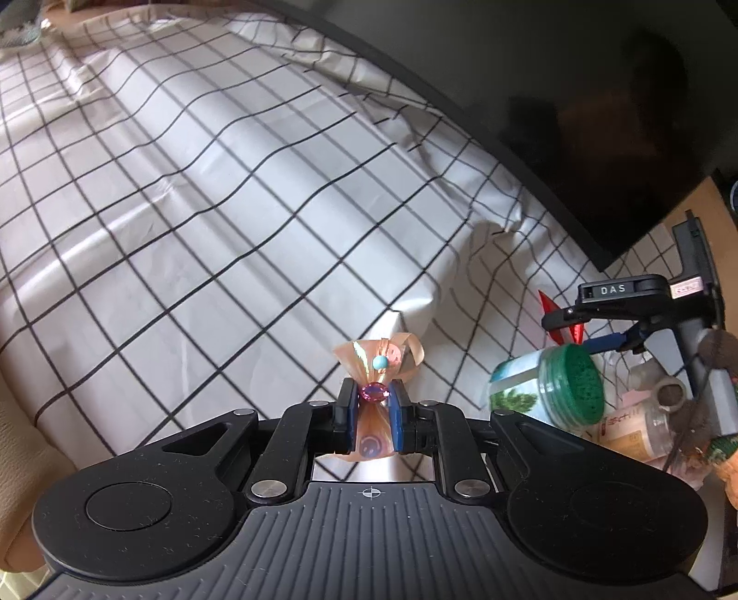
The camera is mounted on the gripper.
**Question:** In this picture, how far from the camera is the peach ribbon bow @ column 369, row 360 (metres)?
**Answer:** 0.137 m

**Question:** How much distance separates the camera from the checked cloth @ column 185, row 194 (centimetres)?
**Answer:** 21.9 cm

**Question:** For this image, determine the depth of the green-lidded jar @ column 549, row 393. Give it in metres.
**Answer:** 0.202 m

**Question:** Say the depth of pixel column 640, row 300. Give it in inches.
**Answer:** 10.3 in

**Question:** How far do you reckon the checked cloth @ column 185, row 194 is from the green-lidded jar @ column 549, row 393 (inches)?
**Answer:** 11.5 in

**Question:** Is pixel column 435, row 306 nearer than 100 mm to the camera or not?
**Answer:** nope

